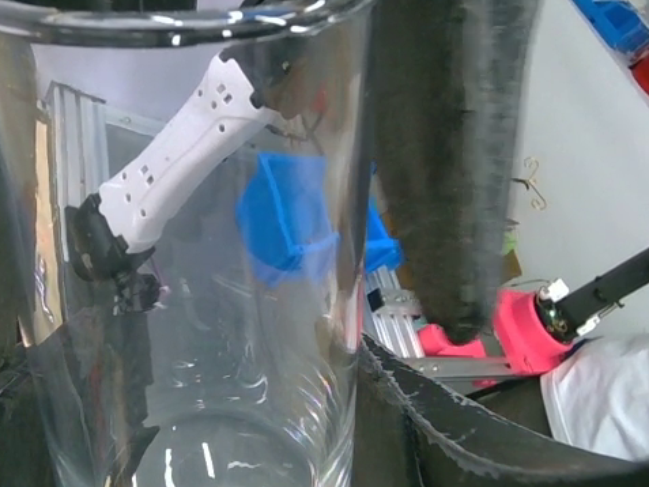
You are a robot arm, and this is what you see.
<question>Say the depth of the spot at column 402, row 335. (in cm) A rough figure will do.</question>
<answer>About 92 cm.</answer>
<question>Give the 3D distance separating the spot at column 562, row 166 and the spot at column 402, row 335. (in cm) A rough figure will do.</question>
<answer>Around 183 cm, point to point.</answer>
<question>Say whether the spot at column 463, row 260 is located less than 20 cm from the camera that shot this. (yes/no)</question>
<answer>Yes</answer>
